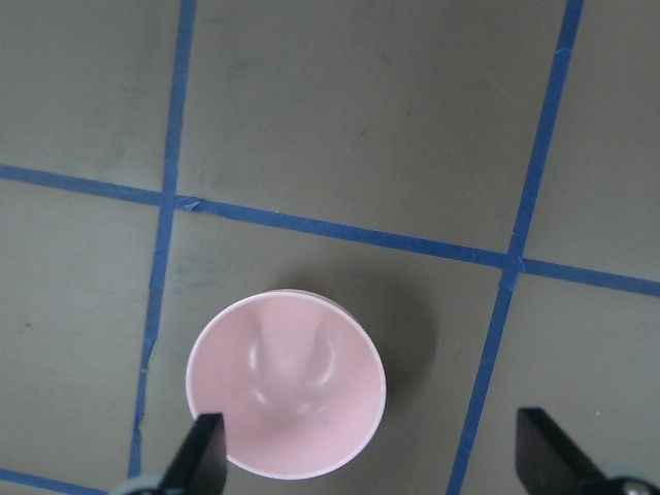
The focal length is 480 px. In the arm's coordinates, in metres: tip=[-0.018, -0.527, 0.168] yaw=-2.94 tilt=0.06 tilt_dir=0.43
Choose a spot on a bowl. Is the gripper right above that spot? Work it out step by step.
Bowl: at (285, 363)
Spot straight below the gripper: (365, 304)
Offset right in the image ≈ -0.056 m
Offset up in the image ≈ -0.042 m
Image right, in the arm's axes = (cos(yaw), sin(yaw)) = (cos(-2.94), sin(-2.94)) = (-0.980, -0.200)
Image up, in the arm's axes = (-sin(yaw), cos(yaw)) = (0.200, -0.980)
Move = offset right * image right + offset up * image up = -0.056 * (-0.980, -0.200) + (-0.042) * (0.200, -0.980) = (0.046, 0.052) m
Target = tip + move = (-0.018, -0.527) + (0.046, 0.052) = (0.028, -0.475) m
Distance to move = sqrt(0.046^2 + 0.052^2) = 0.069 m
Lined up (within 0.02 m)? 0.069 >= 0.02, so no
